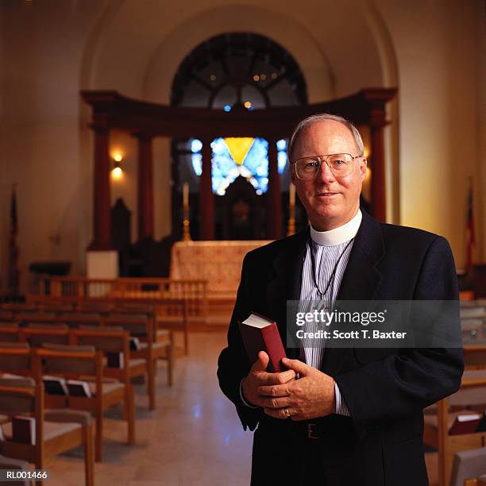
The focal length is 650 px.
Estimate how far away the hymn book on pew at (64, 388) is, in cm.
460.2
